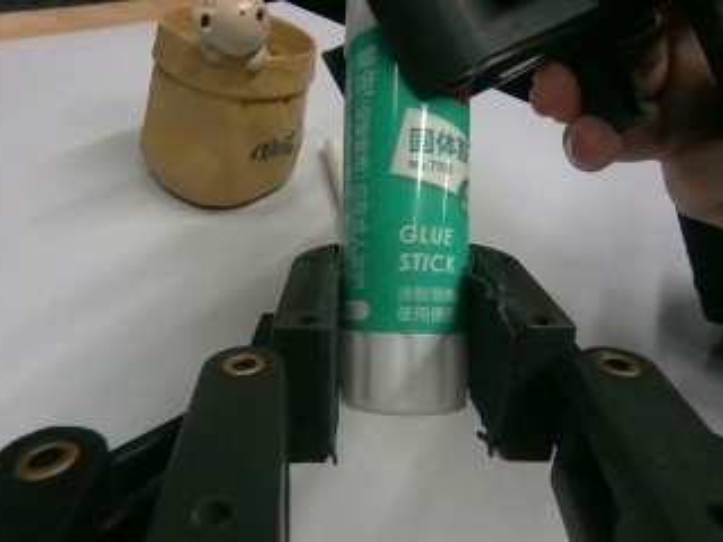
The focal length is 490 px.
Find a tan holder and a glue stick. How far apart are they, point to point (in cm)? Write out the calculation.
Tan holder: at (222, 127), depth ~ 22.2 cm
Glue stick: at (403, 342), depth ~ 8.3 cm
Difference in the image plane ~ 10.2 cm
Depth difference = 22.2 - 8.3 = 13.9 cm
Total distance = sqrt(difference in the image plane**2 + depth difference**2) = sqrt(10.2**2 + 13.9**2) = 17.2 cm
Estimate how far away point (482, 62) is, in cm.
8.0
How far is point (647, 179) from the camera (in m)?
0.423
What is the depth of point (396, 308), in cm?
8.3
